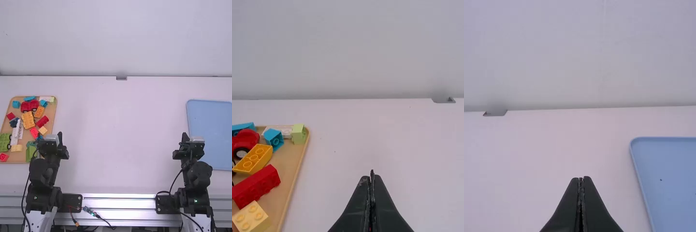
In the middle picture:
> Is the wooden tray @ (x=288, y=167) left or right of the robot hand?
left
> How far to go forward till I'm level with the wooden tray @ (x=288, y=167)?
around 19.4 centimeters
